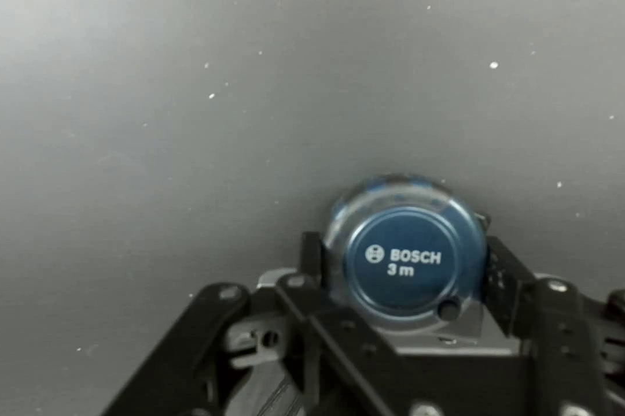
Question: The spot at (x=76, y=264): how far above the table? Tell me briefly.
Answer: It's 0.000 metres up.

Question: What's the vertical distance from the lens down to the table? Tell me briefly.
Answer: The camera is at 0.192 metres.

